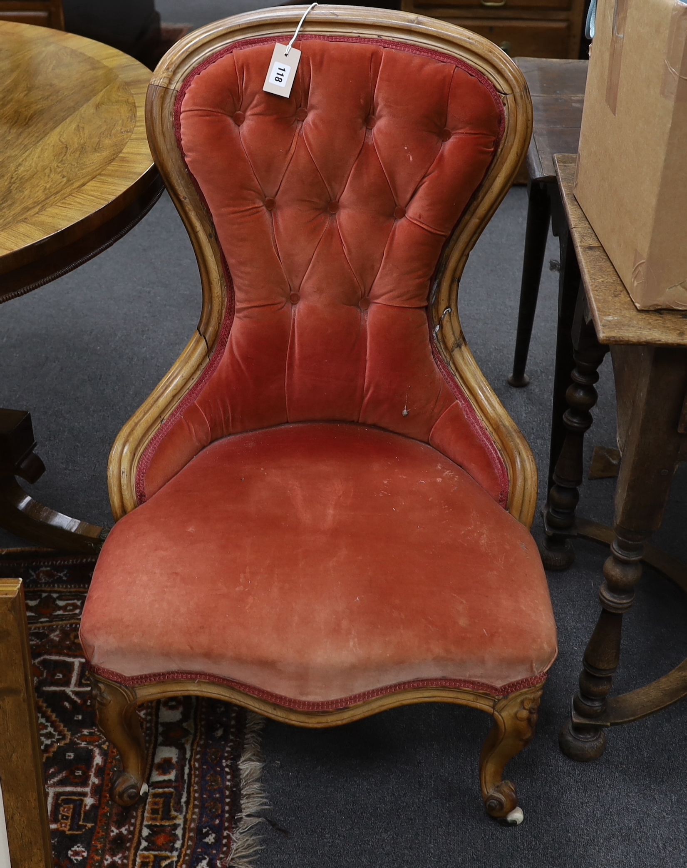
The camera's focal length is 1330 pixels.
Seen from the camera, the chair seat cushion at 320,572 lies at a depth of 1.59 meters.
Measured in 3D, the distance from the carved wooden chair frame at 449,346 to the auction tag at 282,70 is 0.42 meters.
Seen from the camera, the carved wooden chair frame at 449,346 lies at a depth of 1.80 meters.
A string stretched from the point at 100,203 to the chair seat cushion at 320,572 would measure 0.54 meters.
The distance from the point at 466,118 to the point at 445,294 is 0.24 meters.
The point at 466,118 lies at roughly 1.67 meters from the camera.
The auction tag at 282,70 sits 1.67 meters from the camera.
